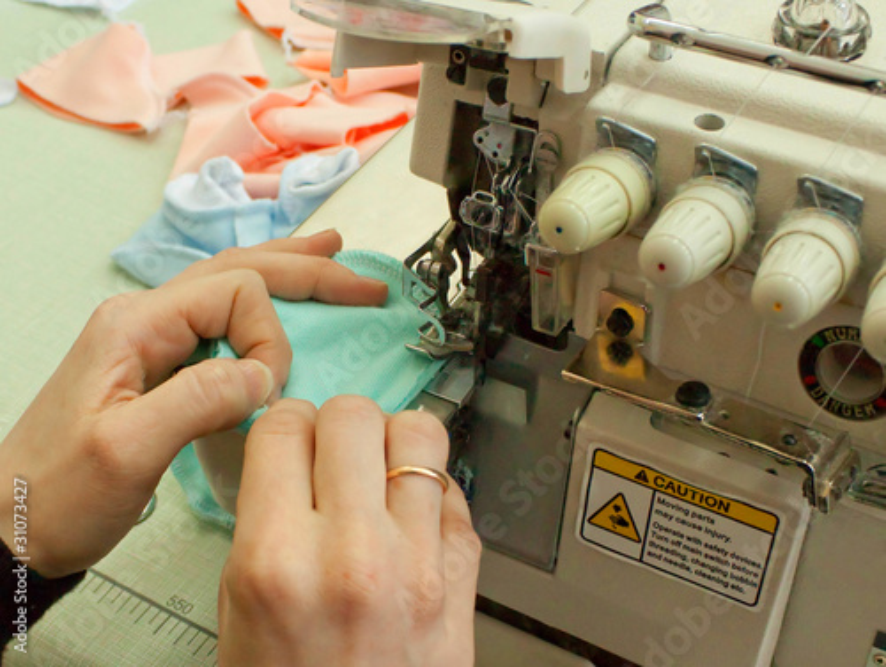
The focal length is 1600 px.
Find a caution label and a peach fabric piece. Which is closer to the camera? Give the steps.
Caution label: pixel (677, 527), depth ≈ 57.0 cm
Peach fabric piece: pixel (130, 77), depth ≈ 97.6 cm
Compare the depths: 57.0 < 97.6
Closer: caution label
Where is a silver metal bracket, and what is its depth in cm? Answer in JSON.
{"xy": [720, 417], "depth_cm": 54.6}
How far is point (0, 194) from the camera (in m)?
0.891
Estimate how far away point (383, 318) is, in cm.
60.9
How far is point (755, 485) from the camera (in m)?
0.549
